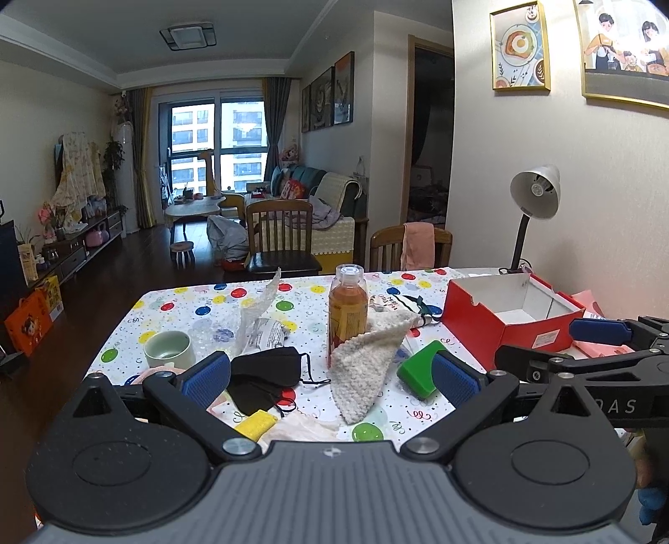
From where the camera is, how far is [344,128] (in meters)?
2.665

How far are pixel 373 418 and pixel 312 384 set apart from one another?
119mm

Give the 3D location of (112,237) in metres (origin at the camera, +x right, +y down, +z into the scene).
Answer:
(-2.859, -0.528, 3.338)

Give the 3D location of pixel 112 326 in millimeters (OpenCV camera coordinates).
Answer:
(-1578, 347, 1831)

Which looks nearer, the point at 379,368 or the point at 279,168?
the point at 379,368

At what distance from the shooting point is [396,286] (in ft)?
2.798

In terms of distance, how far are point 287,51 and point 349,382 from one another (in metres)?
4.301

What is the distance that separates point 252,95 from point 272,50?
1060mm

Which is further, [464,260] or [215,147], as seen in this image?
[215,147]

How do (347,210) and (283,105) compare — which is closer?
(347,210)

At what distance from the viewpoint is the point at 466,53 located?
105.1 cm

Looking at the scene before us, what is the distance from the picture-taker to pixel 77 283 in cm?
238.4

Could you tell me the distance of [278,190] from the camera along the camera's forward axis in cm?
417.6

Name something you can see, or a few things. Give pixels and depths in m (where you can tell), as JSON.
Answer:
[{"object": "black mask", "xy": [268, 373], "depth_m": 0.485}, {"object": "crumpled white tissue", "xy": [301, 427], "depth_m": 0.394}, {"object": "green block", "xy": [418, 368], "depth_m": 0.471}, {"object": "white knit cloth", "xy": [364, 364], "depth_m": 0.471}, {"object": "yellow sponge", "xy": [256, 424], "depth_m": 0.386}, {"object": "pale green cup", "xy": [169, 350]}]

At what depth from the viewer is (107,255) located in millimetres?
3154

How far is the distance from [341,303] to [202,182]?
4.830 meters

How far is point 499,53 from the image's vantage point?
33.67 inches

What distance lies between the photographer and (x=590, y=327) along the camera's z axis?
17.4cm
